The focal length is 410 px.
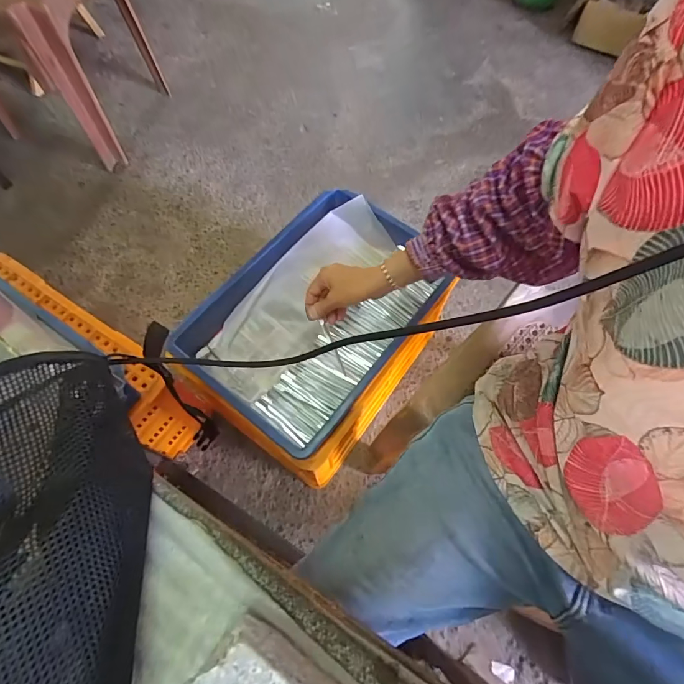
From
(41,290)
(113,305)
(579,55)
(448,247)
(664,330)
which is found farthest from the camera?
(579,55)

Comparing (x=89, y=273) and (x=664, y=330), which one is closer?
(x=664, y=330)

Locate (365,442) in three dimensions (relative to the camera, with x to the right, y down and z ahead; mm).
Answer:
(52, 222, 902)

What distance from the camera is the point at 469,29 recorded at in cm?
143.2

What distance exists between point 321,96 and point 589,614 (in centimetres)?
141.7

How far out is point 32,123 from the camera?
3.983 ft

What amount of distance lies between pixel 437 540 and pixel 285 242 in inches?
20.57

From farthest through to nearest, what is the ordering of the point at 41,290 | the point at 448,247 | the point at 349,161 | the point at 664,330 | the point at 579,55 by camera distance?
the point at 579,55
the point at 349,161
the point at 41,290
the point at 448,247
the point at 664,330

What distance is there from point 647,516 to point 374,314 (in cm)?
45.9

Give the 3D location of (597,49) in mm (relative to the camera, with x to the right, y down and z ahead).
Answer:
(877, -1003, 1405)

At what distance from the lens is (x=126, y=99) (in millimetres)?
1275

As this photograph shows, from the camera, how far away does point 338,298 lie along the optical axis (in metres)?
0.53

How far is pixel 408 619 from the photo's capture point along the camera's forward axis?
1.269 feet

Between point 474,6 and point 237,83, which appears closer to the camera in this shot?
point 237,83

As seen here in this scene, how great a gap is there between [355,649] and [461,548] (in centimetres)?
14.9

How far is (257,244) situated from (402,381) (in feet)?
1.75

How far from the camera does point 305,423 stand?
24.63 inches

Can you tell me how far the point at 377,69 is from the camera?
1.36 metres

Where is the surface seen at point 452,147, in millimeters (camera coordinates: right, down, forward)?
(334, -587, 1237)

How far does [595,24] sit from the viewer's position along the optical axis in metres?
1.40

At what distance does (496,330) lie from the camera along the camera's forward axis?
0.58 metres

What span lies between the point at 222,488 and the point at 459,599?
59.1 centimetres
